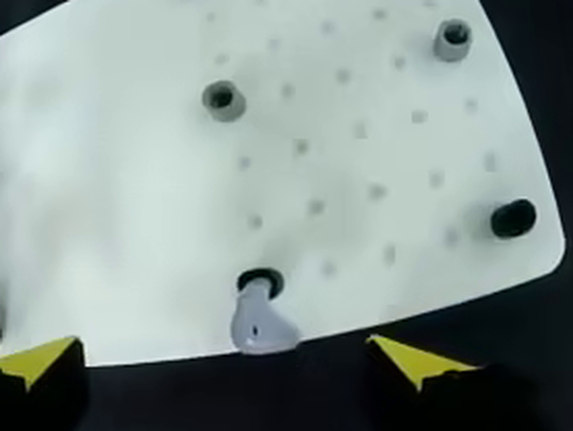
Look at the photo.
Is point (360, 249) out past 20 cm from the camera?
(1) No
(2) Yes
(1)
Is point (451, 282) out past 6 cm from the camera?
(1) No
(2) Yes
(2)
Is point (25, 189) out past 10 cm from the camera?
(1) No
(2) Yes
(2)
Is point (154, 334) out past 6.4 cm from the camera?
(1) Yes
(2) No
(1)
